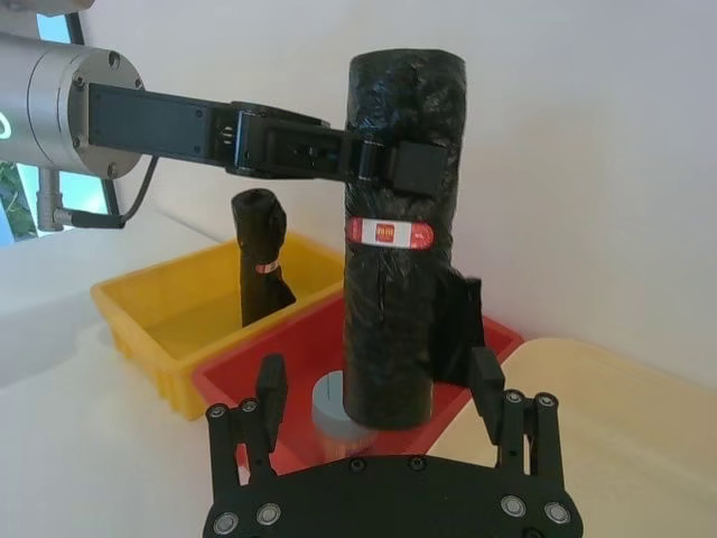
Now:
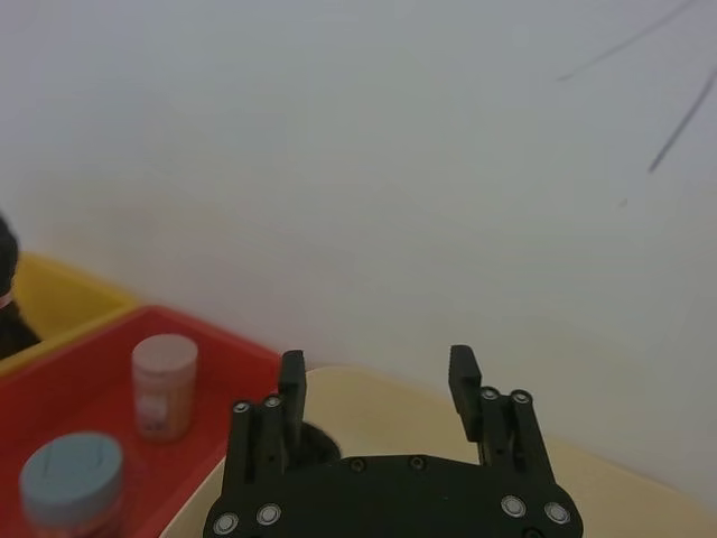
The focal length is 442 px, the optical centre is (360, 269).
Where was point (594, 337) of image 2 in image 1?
out of view
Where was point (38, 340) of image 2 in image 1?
[294, 299]
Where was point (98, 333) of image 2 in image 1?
[343, 295]
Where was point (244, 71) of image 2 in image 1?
[482, 51]
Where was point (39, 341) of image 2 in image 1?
[294, 300]
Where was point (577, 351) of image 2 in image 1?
out of view
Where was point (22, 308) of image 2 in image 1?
[283, 273]
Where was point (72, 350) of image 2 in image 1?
[326, 307]
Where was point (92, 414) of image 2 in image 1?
[337, 362]
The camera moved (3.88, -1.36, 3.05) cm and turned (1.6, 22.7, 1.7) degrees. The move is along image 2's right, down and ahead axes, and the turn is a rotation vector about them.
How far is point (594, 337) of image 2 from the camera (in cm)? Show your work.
Same point in image 1: out of view, so can't triangulate
Depth by eye ≈ 33.5 cm
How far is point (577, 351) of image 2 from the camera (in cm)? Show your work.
Same point in image 1: out of view, so can't triangulate
Depth by eye ≈ 34.2 cm
